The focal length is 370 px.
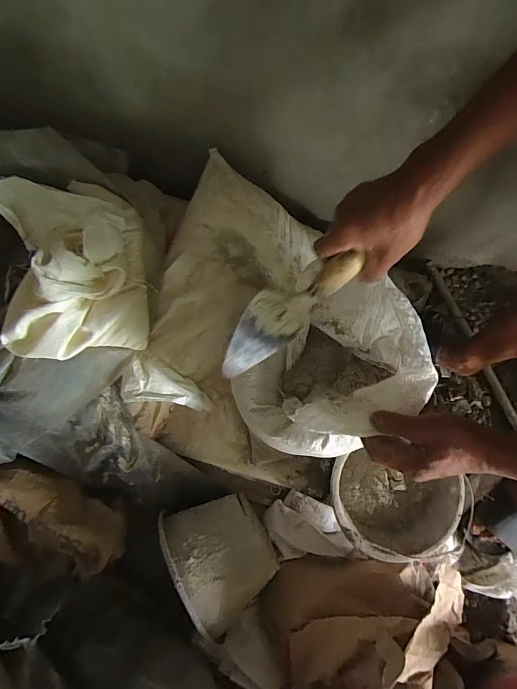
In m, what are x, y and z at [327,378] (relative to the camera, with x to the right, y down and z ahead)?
(0.115, 0.056, 0.612)

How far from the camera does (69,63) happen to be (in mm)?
673

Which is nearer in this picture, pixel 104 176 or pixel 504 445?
pixel 504 445

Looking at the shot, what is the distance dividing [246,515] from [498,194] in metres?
0.790

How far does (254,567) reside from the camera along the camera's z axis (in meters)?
0.673

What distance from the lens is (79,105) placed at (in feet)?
2.466

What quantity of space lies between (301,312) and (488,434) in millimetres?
239

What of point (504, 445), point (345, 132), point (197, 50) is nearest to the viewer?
point (504, 445)

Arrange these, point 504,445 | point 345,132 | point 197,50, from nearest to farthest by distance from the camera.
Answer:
point 504,445 < point 197,50 < point 345,132

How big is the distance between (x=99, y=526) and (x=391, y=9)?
986 millimetres

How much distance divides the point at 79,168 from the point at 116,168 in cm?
12.8

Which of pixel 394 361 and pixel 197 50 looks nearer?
pixel 394 361

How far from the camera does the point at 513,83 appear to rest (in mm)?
291

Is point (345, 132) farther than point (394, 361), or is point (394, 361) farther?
point (345, 132)

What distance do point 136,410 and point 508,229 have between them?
884 mm

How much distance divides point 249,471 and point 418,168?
0.666 meters

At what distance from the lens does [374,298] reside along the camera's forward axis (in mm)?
504

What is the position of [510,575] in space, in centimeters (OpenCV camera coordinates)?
(55.5, 50.9, 78.7)

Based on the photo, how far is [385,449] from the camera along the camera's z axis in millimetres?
407

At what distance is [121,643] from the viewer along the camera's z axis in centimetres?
71.8

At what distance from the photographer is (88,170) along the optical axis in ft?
2.208

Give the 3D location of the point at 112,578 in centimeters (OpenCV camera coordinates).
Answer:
(-30.0, 48.3, 76.8)

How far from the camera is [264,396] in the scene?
56.7cm
